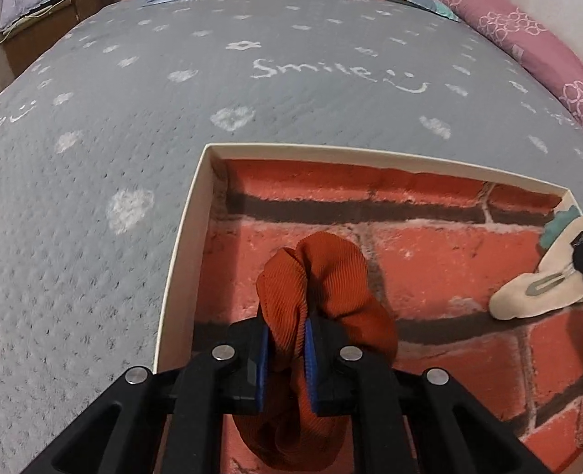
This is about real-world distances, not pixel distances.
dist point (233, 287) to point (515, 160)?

I get 31.9 centimeters.

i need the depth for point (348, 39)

39.4 centimeters.

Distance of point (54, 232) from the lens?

Its depth is about 15.6 centimeters.

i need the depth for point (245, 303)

Depth: 13.8 centimeters.

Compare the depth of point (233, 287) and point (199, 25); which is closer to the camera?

It's point (233, 287).

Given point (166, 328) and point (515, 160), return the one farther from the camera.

Point (515, 160), it's more distant.

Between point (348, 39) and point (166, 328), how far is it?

It comes to 50.1 centimeters.

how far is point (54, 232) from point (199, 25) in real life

50.0 centimeters

